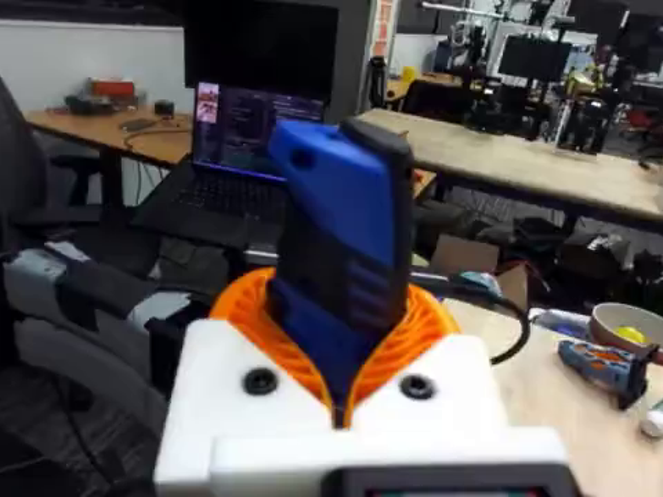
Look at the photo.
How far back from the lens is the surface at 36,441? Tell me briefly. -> Around 1.55 metres.
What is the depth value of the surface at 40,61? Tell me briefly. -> 2.02 metres from the camera.
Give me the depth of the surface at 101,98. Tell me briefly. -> I'd estimate 2.13 metres.
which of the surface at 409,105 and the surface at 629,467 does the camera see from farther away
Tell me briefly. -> The surface at 409,105.
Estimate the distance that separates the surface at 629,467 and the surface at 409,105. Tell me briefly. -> My estimate is 4.04 metres.
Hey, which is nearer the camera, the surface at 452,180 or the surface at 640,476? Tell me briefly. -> The surface at 640,476 is nearer.
